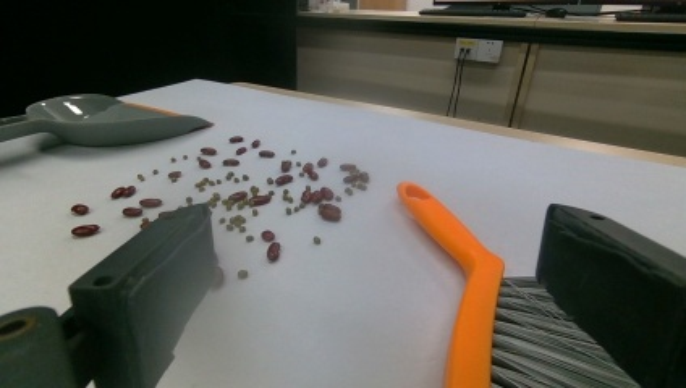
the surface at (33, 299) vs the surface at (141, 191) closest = surface at (33, 299)
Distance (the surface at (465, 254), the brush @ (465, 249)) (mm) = 3
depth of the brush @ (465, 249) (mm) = 208
